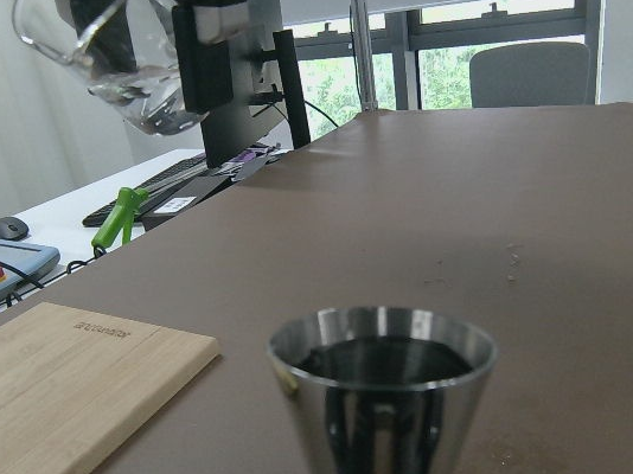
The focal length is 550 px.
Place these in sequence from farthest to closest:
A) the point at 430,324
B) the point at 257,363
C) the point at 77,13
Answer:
the point at 257,363 > the point at 77,13 > the point at 430,324

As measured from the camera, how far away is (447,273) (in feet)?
1.87

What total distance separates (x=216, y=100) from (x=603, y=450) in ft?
1.01

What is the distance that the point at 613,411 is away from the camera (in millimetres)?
361

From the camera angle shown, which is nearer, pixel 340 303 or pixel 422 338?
pixel 422 338

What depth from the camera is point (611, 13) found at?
2038 mm

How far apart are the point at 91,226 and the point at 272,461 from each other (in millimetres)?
945

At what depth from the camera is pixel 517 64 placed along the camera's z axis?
212.4cm

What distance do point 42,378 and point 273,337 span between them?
42.0 centimetres

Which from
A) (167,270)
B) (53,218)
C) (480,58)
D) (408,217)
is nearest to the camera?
(167,270)

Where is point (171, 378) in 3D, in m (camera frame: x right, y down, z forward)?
(-0.115, 0.113, 0.440)

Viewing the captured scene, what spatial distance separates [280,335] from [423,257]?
50.6cm

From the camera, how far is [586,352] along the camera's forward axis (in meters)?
0.42

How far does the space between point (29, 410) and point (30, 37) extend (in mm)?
323

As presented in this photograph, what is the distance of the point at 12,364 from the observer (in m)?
0.49

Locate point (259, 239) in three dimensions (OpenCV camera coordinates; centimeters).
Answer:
(-7.5, 0.4, 72.3)

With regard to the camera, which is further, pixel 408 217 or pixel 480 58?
pixel 480 58

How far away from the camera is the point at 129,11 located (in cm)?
19.6

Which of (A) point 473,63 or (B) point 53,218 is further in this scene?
(A) point 473,63

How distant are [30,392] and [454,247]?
17.37 inches

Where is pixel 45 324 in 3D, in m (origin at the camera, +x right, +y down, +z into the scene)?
(-0.268, 0.086, 0.551)

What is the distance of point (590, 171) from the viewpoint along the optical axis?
79.4 cm

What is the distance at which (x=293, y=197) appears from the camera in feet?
2.86
